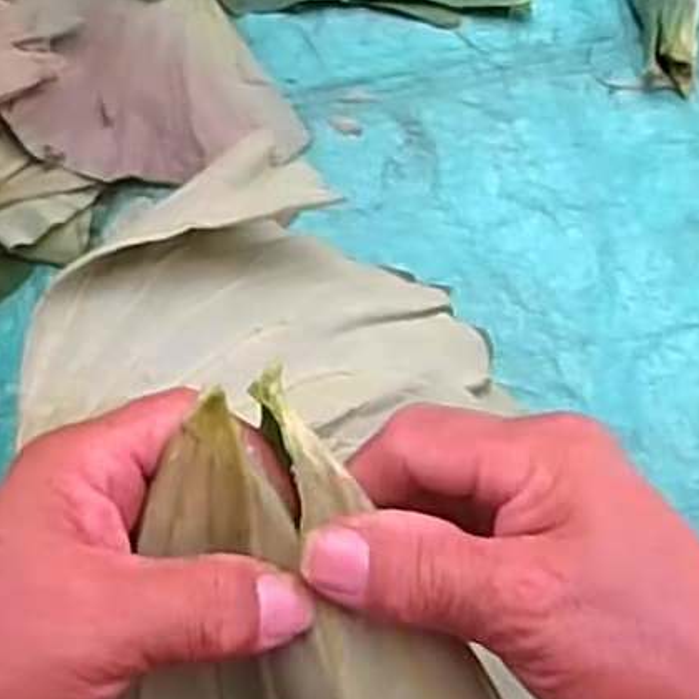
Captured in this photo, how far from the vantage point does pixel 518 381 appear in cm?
93.0

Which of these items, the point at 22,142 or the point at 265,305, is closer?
the point at 265,305

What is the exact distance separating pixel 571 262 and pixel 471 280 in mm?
88

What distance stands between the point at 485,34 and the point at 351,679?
82.3cm

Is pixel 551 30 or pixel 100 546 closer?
pixel 100 546

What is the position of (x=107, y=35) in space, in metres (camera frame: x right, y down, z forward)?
(-0.231, -0.300, 0.958)

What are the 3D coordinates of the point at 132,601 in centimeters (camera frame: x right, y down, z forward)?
(-5.9, 6.6, 29.0)

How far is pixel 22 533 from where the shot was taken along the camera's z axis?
0.289 m

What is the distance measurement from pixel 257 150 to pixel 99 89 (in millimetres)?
281

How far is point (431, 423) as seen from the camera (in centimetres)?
32.7

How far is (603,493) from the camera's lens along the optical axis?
0.999ft

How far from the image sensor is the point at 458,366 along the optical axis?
66.4 centimetres

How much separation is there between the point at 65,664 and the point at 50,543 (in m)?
0.031

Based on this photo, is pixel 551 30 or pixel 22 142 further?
pixel 551 30

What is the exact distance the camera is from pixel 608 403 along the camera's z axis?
0.917 m

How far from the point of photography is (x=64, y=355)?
64.4cm

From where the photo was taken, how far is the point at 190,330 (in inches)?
26.45

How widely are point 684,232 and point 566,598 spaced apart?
0.745 metres

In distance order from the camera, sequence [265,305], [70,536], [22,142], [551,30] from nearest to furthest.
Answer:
[70,536] < [265,305] < [22,142] < [551,30]

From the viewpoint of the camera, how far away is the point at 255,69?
0.999 metres

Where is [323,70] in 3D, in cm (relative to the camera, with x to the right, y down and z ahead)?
(-2.4, -27.3, 100.9)

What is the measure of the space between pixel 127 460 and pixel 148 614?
44 mm

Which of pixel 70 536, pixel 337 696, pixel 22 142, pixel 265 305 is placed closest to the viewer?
pixel 70 536
